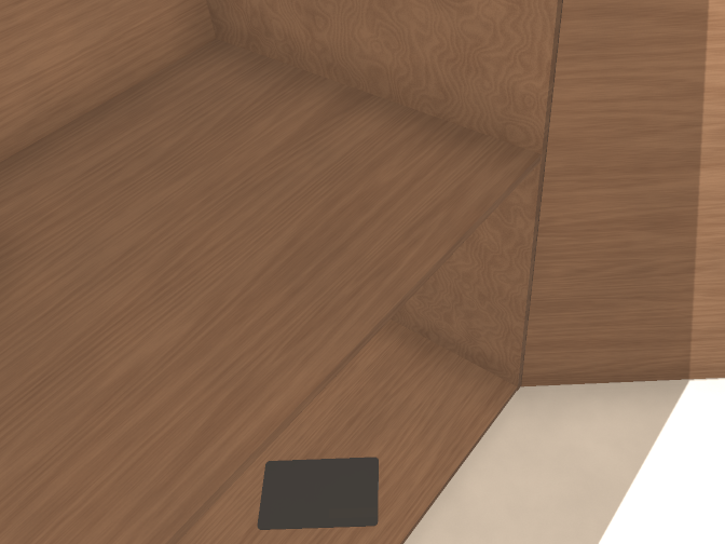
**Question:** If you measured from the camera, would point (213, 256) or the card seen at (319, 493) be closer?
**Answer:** point (213, 256)

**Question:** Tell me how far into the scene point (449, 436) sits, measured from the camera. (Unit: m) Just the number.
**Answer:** 0.545

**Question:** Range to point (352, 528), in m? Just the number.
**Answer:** 0.502

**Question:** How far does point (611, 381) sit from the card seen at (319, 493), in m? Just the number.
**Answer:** 0.247

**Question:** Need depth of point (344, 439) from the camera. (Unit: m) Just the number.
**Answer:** 0.553

